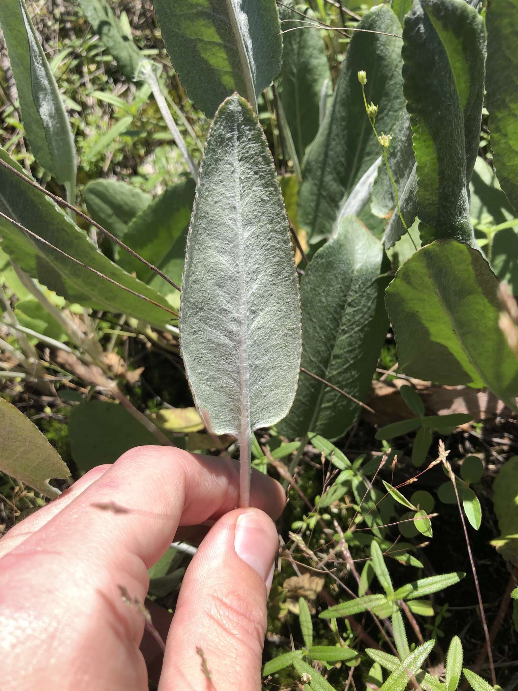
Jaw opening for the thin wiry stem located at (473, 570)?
0.1 centimetres.
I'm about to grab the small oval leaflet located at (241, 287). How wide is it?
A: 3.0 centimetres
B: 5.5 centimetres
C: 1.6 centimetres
A
